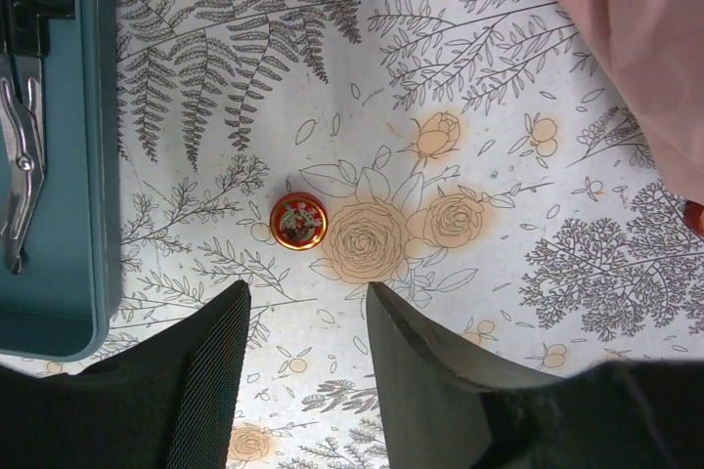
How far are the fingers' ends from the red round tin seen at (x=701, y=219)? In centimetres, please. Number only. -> 17.8
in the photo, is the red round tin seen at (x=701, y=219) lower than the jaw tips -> no
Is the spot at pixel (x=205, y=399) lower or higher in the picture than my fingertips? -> lower
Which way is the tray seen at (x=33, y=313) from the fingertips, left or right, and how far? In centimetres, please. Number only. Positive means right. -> -13.9
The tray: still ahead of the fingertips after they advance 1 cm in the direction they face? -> yes
